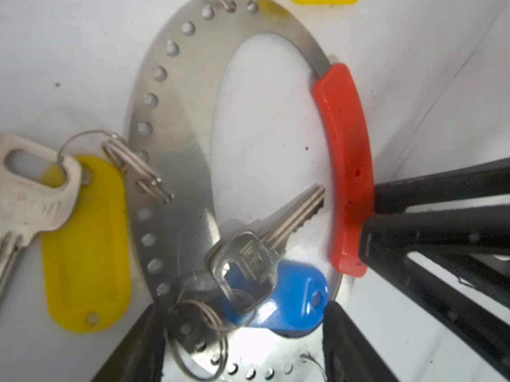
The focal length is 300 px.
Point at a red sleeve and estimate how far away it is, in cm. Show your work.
Location: (344, 149)
Endpoints: (335, 63), (358, 277)
Span in pixels = sqrt((358 - 335)^2 + (277 - 63)^2) = 215 px
Actual span ≈ 8.1 cm
Depth = focal length * actual span / span in pixels = 300 * 8.1 / 215 = 11.3 cm
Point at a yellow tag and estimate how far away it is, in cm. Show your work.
Location: (86, 251)
Endpoints: (79, 155), (90, 332)
Span in pixels = sqrt((90 - 79)^2 + (332 - 155)^2) = 177 px
Actual span ≈ 4.9 cm
Depth = focal length * actual span / span in pixels = 300 * 4.9 / 177 = 8.3 cm
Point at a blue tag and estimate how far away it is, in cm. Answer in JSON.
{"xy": [280, 297], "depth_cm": 10.8}
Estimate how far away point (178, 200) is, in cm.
9.7
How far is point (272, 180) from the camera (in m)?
0.111
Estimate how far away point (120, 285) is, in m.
0.090
